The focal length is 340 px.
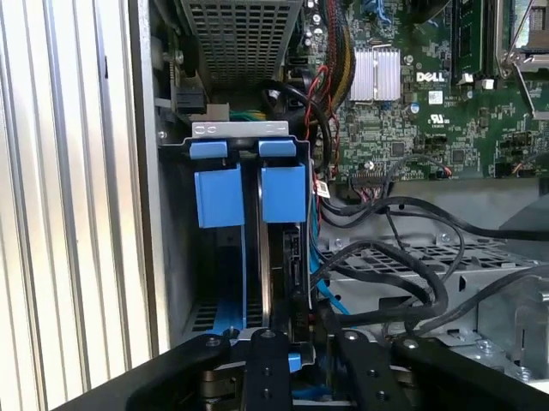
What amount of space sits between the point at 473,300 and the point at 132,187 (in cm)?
27.7

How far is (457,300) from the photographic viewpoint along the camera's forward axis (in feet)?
0.772

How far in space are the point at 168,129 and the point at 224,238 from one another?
15.1 centimetres

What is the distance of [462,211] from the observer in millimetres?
330

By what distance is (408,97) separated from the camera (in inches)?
11.68

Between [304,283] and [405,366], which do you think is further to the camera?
[304,283]

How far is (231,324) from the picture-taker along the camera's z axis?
0.206 metres

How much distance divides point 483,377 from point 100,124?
30.8 centimetres

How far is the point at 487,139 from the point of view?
0.314m

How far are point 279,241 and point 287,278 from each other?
1.9cm

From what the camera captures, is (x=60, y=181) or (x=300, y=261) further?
(x=60, y=181)

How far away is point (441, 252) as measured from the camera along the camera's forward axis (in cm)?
29.3

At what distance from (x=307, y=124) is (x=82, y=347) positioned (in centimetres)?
27.1

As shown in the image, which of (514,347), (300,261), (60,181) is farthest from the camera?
(60,181)

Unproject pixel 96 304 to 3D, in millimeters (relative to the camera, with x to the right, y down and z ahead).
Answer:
(-156, 83, 296)

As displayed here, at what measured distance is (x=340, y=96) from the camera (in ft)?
0.777

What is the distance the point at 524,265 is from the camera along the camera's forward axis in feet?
0.801

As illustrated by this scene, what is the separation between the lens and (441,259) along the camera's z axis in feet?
0.882

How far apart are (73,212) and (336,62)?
0.805ft

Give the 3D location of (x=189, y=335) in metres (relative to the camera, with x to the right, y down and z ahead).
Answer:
(-0.049, 0.072, 0.195)

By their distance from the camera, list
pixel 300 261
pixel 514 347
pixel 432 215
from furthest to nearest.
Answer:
pixel 432 215 > pixel 514 347 > pixel 300 261

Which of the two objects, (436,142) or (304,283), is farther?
(436,142)

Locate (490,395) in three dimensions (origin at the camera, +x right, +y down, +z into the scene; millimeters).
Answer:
(52, 45, 81)
